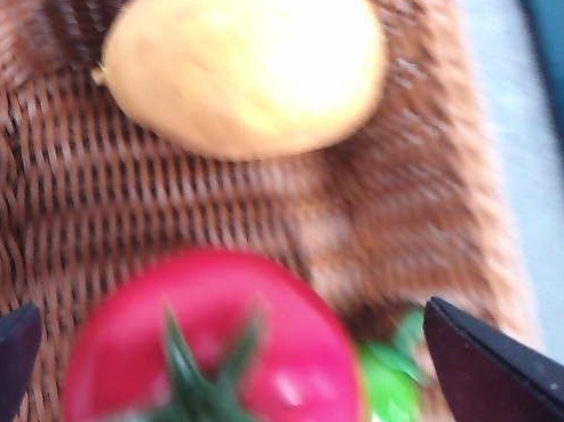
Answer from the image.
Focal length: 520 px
<question>whats the distance to the wicker basket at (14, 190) from the gripper fingers
[centimetres] Answer in JSON.</question>
<answer>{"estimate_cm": 12.6}</answer>
